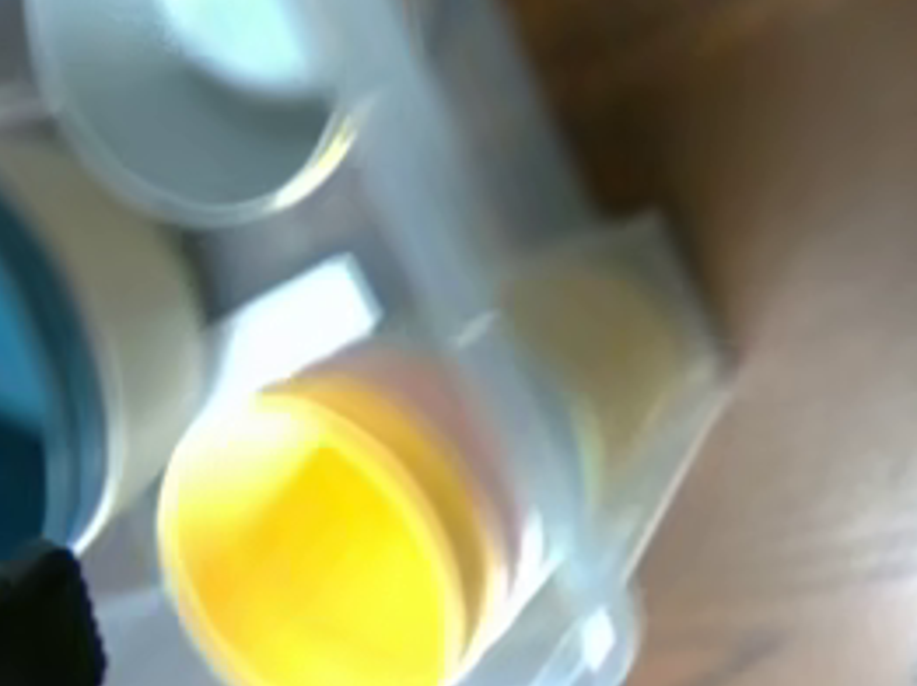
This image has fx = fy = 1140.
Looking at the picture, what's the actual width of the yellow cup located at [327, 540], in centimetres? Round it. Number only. 8
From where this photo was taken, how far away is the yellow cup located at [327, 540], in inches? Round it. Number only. 10
